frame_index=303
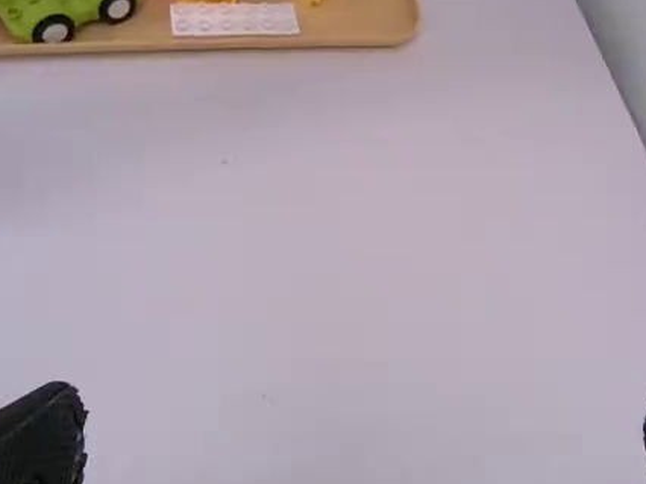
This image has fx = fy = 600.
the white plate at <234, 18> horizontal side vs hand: left
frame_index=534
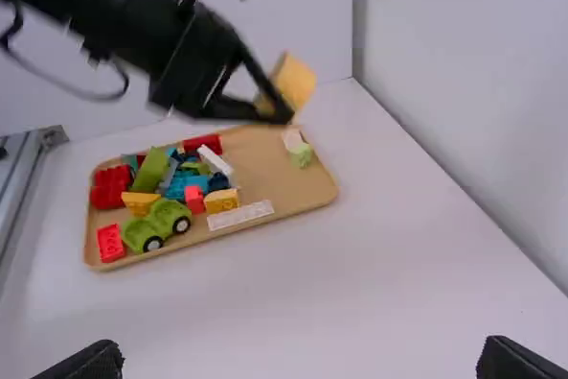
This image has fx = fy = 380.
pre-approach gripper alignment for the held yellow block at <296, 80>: left: 5 mm and up: 44 mm
